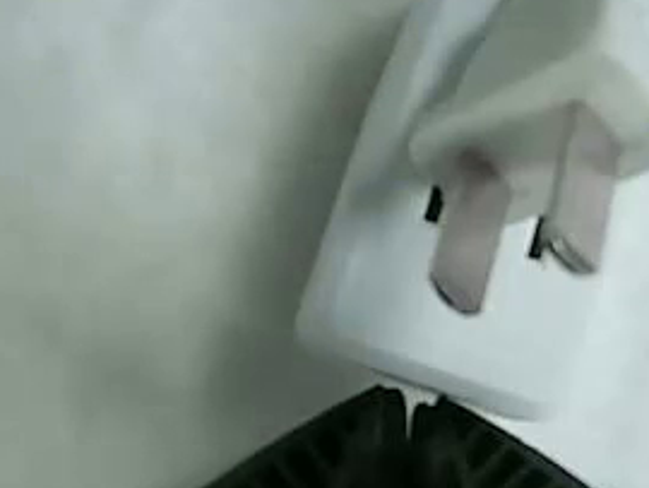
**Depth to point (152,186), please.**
about 14.0 cm

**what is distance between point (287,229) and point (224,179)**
about 1.0 cm

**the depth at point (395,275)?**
about 12.2 cm

